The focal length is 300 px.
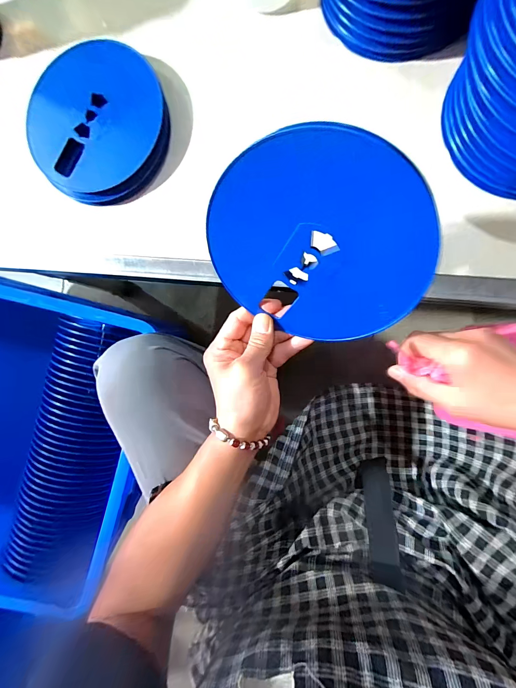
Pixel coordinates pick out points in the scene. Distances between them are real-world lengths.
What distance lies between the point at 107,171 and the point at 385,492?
0.51m

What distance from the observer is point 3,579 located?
20.81 inches

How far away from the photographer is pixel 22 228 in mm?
596

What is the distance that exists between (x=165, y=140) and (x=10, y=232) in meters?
0.43

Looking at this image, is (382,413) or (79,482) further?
(79,482)

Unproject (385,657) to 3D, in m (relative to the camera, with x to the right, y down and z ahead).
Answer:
(0.092, 0.227, 0.215)

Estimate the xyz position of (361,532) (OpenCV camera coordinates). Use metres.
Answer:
(0.125, 0.228, 0.358)

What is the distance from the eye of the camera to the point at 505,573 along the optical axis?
0.979 ft

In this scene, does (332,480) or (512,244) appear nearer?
(512,244)

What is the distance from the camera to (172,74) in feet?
1.16

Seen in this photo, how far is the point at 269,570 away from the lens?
1.162 feet

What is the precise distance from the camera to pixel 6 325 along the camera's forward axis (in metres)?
1.02

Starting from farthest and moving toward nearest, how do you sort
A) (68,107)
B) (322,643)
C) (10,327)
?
(10,327) → (68,107) → (322,643)

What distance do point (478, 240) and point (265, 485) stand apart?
1.170 feet

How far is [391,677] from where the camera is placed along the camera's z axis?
20.5 centimetres

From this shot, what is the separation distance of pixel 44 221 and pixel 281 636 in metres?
0.80

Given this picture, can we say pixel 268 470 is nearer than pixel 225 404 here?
No

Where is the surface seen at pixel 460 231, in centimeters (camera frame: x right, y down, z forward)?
(20.8, -11.6, 30.5)

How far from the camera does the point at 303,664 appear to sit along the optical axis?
21.1 centimetres

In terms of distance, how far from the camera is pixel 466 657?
0.22 metres

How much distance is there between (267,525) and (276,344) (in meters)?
0.25

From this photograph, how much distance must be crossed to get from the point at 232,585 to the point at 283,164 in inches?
17.47

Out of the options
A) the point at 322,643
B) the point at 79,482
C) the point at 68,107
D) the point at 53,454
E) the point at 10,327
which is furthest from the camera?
the point at 10,327
